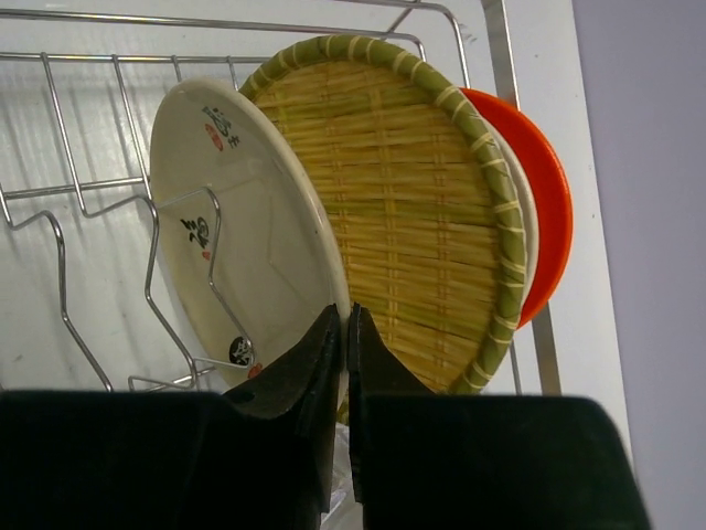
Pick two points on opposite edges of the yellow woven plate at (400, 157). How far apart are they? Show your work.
Physical size ≈ 14.2 cm
Edge pixels: (325, 36), (499, 361)
Apparent size = √((499 − 325)² + (361 − 36)²) = 369 px
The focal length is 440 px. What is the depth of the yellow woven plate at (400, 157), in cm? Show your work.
Depth = focal length × physical size ÷ apparent size = 440 × 14.2 ÷ 369 = 16.9 cm
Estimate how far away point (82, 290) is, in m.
0.231
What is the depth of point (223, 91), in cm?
15.3
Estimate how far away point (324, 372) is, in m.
0.090
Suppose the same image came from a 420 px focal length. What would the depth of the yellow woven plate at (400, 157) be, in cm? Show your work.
Depth = focal length × physical size ÷ apparent size = 420 × 14.2 ÷ 369 = 16.2 cm
